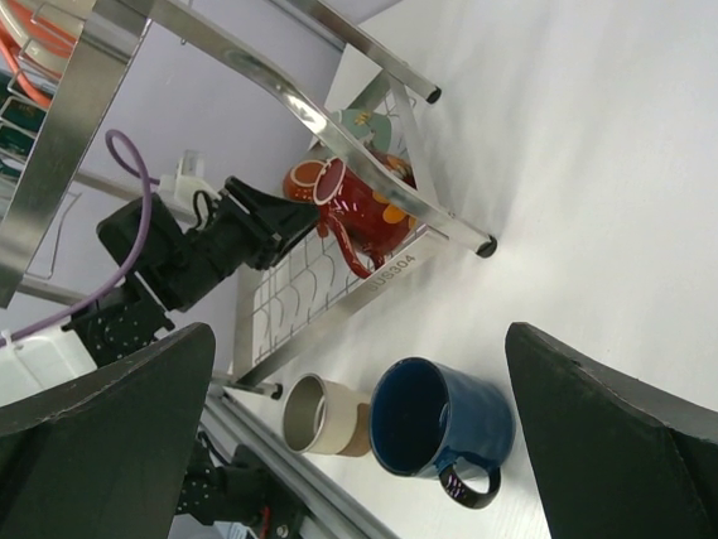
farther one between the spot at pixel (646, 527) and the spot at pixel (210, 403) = The spot at pixel (210, 403).
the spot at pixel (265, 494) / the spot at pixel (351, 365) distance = 19.8 cm.
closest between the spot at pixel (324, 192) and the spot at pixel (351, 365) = The spot at pixel (324, 192).
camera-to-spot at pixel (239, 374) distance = 66.3 cm.
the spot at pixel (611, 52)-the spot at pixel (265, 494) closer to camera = The spot at pixel (611, 52).
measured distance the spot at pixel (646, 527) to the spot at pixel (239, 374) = 63.0 cm.
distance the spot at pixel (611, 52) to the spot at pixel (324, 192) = 30.0 cm.
